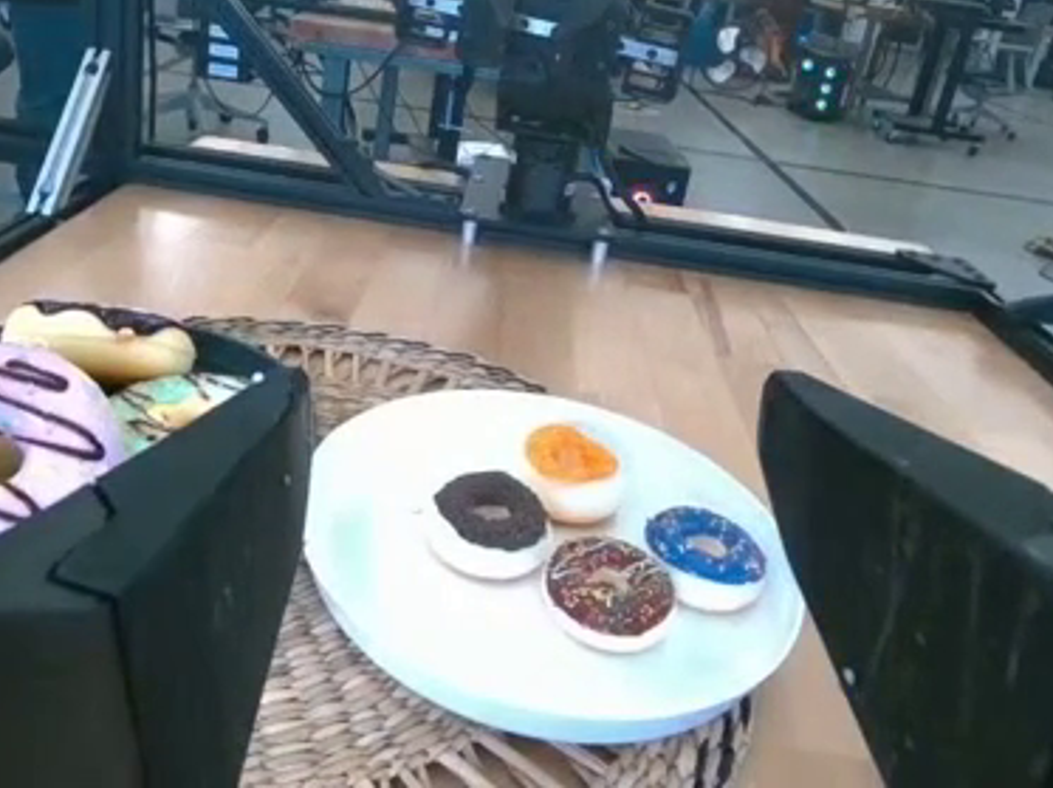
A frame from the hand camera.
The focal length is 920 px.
(1) I need the pink-striped donut at x=4, y=405 at the orange mini donut at x=568, y=461. Do I move it left or right in the picture?
Solution: Right.
(2) To end up at the pink-striped donut at x=4, y=405, should the white plate at x=461, y=636 be nudged left or right?
Solution: Left.
(3) Horizontally, relative to the pink-striped donut at x=4, y=405, is the chocolate donut at x=605, y=586 left or right in the picture?
Solution: Right.
